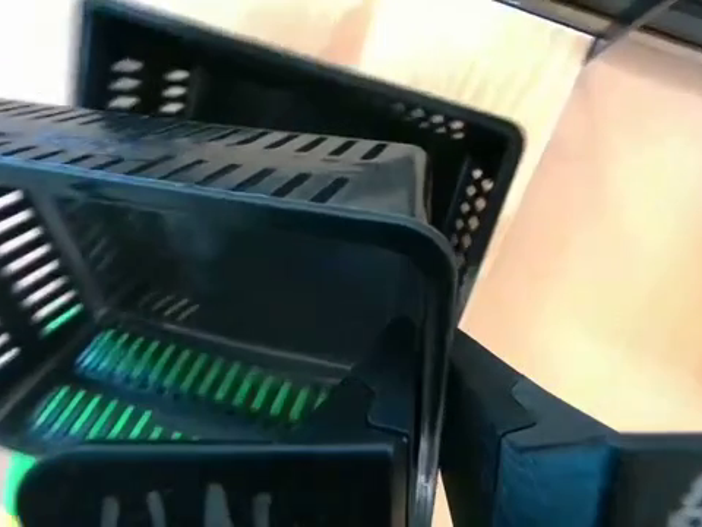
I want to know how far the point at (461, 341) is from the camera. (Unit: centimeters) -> Close to 8.8 centimeters.
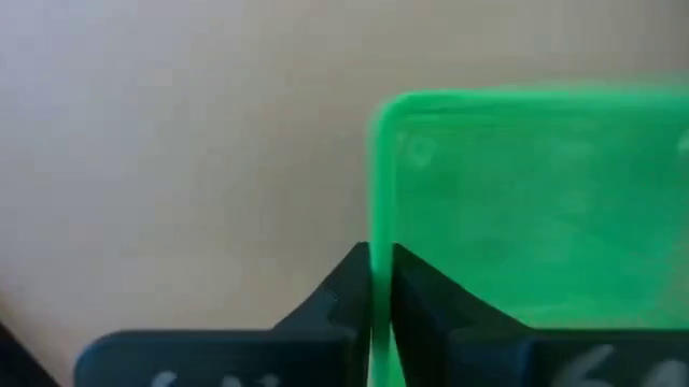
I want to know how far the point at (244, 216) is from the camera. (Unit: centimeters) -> Close to 15.3 centimeters.
